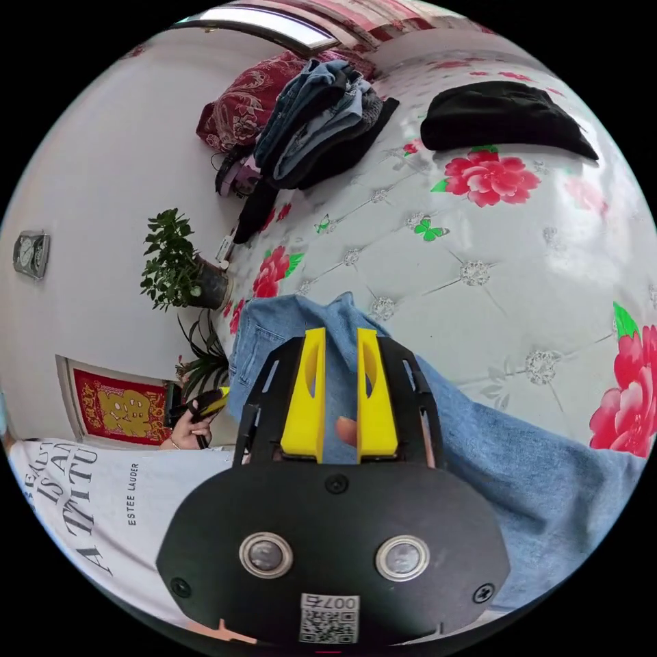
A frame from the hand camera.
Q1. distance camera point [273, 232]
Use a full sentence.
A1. The image puts point [273, 232] at a depth of 59.7 centimetres.

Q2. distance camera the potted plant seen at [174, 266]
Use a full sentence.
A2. The image puts the potted plant seen at [174, 266] at a depth of 57.0 centimetres.

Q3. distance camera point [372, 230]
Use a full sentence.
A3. The image puts point [372, 230] at a depth of 28.7 centimetres.

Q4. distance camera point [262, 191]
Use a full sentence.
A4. The image puts point [262, 191] at a depth of 67.2 centimetres.

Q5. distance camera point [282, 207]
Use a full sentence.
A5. The image puts point [282, 207] at a depth of 60.9 centimetres.

